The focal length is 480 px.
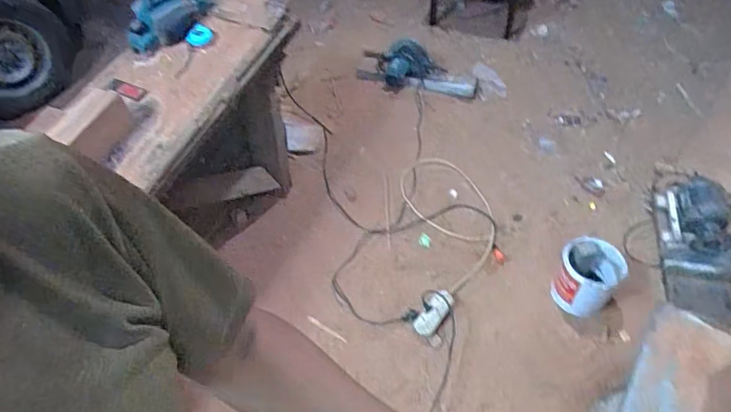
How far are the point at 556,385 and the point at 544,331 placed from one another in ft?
0.586

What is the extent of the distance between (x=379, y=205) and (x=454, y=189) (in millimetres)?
310

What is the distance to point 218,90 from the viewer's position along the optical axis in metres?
1.312

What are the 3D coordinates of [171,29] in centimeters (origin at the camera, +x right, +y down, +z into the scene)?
(-61.4, -55.9, 152.1)

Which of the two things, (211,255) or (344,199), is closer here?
(211,255)

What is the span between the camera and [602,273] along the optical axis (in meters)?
1.519

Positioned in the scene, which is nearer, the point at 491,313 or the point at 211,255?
the point at 211,255

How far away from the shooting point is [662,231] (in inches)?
68.52

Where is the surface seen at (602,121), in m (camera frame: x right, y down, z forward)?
(1.147, -0.409, 2.322)

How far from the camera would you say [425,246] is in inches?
69.03

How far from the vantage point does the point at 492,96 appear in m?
2.367

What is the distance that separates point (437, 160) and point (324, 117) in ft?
1.978

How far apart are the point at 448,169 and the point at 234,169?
2.860 feet

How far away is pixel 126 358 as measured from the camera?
23.5 cm

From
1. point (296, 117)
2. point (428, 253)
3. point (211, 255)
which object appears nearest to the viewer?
point (211, 255)

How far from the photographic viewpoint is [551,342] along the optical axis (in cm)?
151.3

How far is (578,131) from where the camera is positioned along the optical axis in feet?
7.528

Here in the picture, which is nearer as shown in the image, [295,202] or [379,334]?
[379,334]

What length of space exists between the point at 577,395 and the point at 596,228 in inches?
27.69

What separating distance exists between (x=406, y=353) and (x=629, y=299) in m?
0.757

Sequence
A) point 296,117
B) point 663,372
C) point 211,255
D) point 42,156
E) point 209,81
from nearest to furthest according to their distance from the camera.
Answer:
1. point 42,156
2. point 211,255
3. point 663,372
4. point 209,81
5. point 296,117

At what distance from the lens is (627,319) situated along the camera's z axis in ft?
5.055

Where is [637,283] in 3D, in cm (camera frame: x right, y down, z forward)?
(91.0, 26.1, 161.1)
